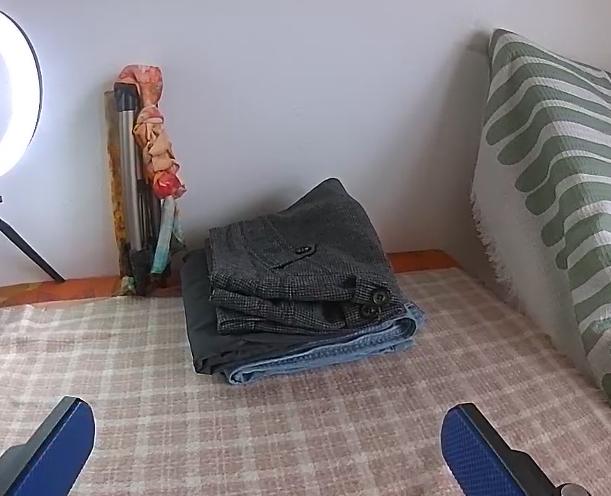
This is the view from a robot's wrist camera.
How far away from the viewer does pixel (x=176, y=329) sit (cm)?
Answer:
Maybe 50 cm.
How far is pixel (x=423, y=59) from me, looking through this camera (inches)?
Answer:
24 in or so.
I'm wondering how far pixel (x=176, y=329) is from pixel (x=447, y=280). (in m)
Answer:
Just about 0.42 m.
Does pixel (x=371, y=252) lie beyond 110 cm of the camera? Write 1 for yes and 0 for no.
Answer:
0
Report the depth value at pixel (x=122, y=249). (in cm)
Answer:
Roughly 58 cm.
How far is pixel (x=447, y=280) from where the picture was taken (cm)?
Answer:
About 64 cm.
